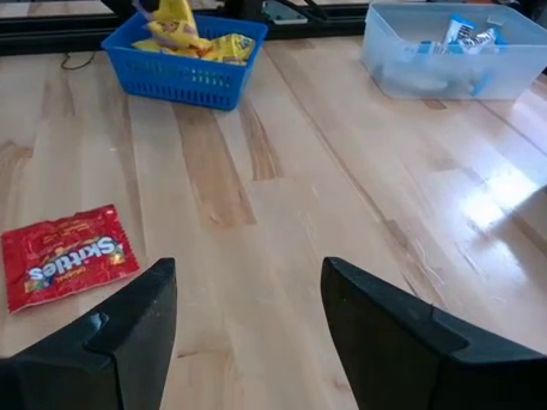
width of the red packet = 82 mm.
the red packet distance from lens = 265 mm.
